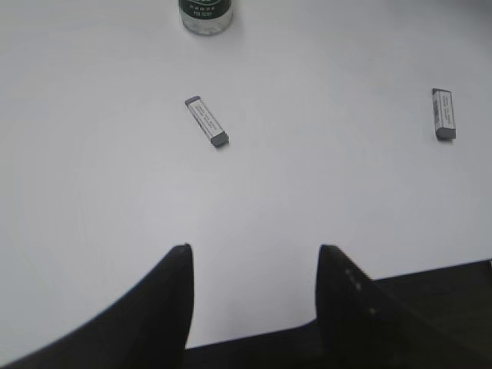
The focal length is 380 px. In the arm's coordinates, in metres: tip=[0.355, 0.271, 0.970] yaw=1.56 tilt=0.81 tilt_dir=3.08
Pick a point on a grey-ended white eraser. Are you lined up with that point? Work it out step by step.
Grey-ended white eraser: pixel (443, 98)
Where the gripper would land if lowered vertically: (237, 317)
Gap right in the image ≈ 0.207 m
Gap up in the image ≈ 0.211 m
Image right, in the arm's axes = (cos(yaw), sin(yaw)) = (cos(1.56), sin(1.56)) = (0.011, 1.000)
Image up, in the arm's axes = (-sin(yaw), cos(yaw)) = (-1.000, 0.011)
Move = gap right × image right + gap up × image up = 0.207 × (0.011, 1.000) + 0.211 × (-1.000, 0.011) = (-0.209, 0.209) m
Goal = tip + move = (0.355, 0.271) + (-0.209, 0.209) = (0.146, 0.480) m
Distance to move = √((-0.209)² + 0.209²) = 0.296 m
Lined up (within 0.02 m)? 0.296 ≥ 0.02, so no
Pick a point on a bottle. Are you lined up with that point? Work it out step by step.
Bottle: pixel (205, 17)
Where the gripper would land if lowered vertically: (237, 317)
Gap right in the image ≈ -0.039 m
Gap up in the image ≈ 0.294 m
Image right, in the arm's axes = (cos(yaw), sin(yaw)) = (cos(1.56), sin(1.56)) = (0.011, 1.000)
Image up, in the arm's axes = (-sin(yaw), cos(yaw)) = (-1.000, 0.011)
Move = gap right × image right + gap up × image up = -0.039 × (0.011, 1.000) + 0.294 × (-1.000, 0.011) = (-0.294, -0.036) m
Goal = tip + move = (0.355, 0.271) + (-0.294, -0.036) = (0.061, 0.235) m
Distance to move = √((-0.294)² + (-0.036)²) = 0.296 m
Lined up (within 0.02 m)? 0.296 ≥ 0.02, so no
